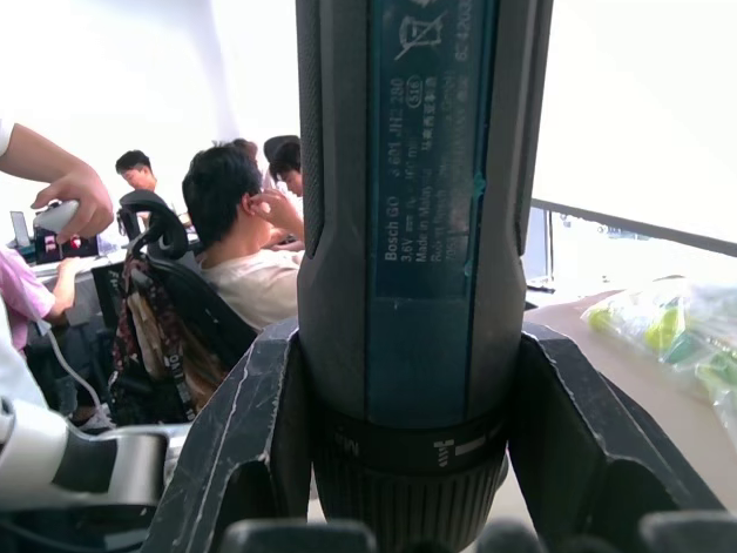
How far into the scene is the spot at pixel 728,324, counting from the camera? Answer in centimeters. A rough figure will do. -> 54 centimeters
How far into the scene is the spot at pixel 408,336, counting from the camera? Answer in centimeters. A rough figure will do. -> 6 centimeters
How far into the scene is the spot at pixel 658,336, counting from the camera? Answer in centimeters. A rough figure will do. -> 56 centimeters
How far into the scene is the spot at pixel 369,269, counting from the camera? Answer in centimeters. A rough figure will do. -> 6 centimeters
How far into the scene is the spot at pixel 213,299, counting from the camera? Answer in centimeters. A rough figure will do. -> 99 centimeters
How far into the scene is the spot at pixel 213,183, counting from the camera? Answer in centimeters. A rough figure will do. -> 108 centimeters
